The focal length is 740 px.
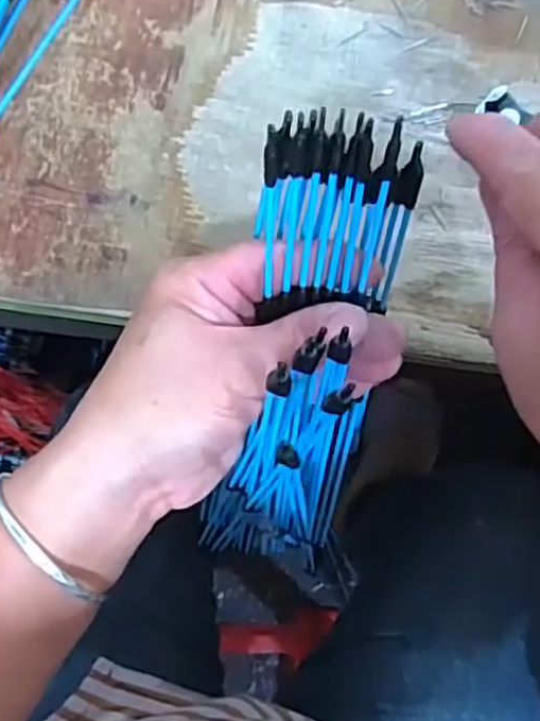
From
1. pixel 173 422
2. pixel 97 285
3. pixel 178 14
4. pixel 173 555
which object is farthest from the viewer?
pixel 173 555

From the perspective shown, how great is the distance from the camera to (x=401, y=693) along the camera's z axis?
427 millimetres

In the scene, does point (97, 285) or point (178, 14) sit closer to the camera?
point (97, 285)

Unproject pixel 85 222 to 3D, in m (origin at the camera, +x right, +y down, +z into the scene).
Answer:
(-0.080, -0.059, 0.325)

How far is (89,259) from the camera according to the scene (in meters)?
0.321

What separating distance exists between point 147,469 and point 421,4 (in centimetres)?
25.9

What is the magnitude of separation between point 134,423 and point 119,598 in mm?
238

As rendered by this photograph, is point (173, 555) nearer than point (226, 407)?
No

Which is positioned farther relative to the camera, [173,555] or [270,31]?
[173,555]

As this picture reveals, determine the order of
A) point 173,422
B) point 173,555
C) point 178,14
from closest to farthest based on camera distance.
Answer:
point 173,422 → point 178,14 → point 173,555

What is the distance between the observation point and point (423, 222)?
33.5 centimetres

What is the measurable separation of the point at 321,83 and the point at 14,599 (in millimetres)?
257

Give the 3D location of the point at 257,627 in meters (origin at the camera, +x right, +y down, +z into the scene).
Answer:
(-0.016, 0.334, 0.903)

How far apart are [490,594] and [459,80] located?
0.289m

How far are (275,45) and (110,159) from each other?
0.309 feet

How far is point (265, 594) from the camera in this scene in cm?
105.7

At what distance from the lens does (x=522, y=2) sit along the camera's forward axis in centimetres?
36.4

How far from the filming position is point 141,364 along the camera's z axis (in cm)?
24.3

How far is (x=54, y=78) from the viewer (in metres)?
0.340

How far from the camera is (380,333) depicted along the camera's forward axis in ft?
0.905

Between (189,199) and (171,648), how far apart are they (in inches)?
11.00

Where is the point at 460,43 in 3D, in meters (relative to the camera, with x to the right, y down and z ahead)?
(0.089, -0.147, 0.358)

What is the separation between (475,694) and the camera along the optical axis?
423 millimetres
